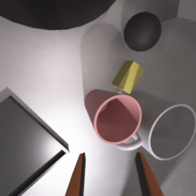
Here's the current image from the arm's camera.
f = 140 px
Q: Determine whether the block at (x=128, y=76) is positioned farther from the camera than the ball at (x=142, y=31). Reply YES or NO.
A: YES
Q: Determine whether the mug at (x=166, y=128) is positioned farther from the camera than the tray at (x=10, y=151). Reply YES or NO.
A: YES
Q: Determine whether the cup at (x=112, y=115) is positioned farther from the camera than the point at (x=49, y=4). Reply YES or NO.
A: YES
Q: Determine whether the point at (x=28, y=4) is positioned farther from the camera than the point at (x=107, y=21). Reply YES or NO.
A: NO
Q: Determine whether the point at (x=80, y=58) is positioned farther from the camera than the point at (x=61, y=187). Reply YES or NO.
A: NO
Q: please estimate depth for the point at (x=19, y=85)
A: 20.8 centimetres
